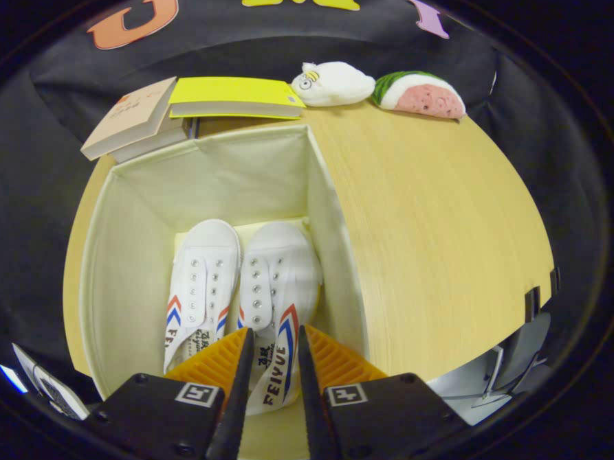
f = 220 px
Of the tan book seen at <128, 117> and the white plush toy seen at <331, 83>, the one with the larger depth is the white plush toy.
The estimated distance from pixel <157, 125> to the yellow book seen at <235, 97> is 15.6 cm.
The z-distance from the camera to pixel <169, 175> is 17.9 cm.
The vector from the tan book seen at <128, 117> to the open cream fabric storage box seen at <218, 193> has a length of 31.4 cm.
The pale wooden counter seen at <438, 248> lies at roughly 29.7 cm from the camera.
